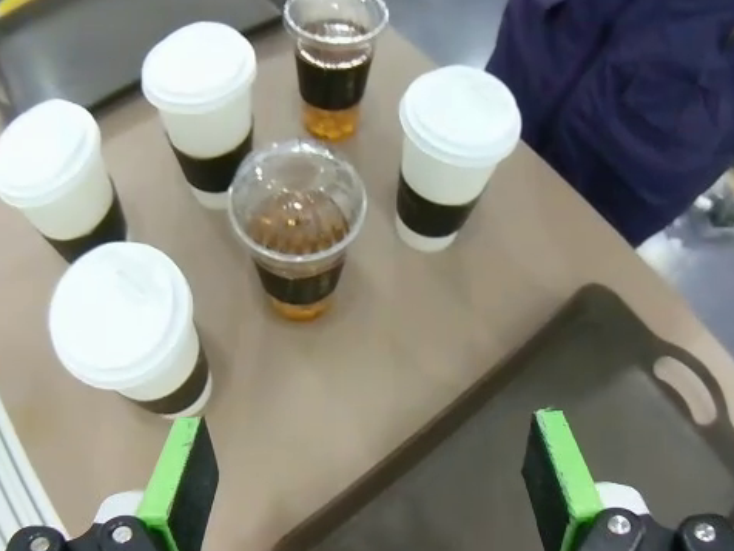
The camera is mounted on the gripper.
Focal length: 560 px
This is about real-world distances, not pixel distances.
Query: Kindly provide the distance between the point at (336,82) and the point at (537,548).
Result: Approximately 43.9 cm.
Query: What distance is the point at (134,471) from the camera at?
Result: Approximately 41.0 cm.
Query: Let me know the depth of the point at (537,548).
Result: Approximately 40.4 cm.
